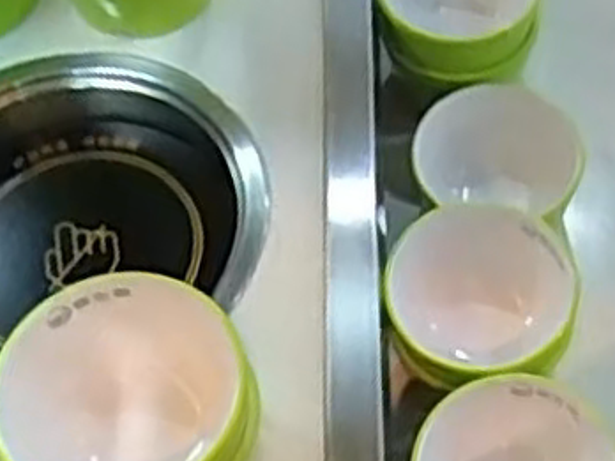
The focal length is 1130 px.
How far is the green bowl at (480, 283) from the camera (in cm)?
66.4
